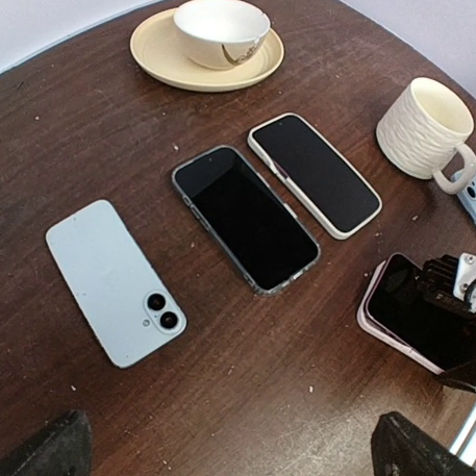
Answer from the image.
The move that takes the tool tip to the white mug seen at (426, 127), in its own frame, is 0.205 meters right, 0.080 meters up and 0.282 meters forward.
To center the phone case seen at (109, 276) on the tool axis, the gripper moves 0.103 meters left and 0.046 meters down.
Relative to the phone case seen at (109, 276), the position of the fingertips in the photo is lower.
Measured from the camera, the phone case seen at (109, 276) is 0.284 meters away.
